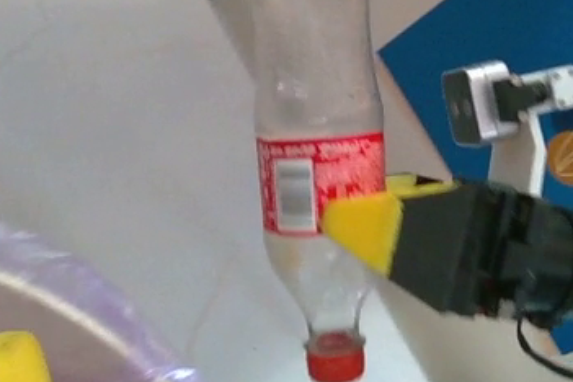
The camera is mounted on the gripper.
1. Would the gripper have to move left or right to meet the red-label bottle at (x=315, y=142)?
left
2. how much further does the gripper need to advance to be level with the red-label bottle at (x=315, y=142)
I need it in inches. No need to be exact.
8
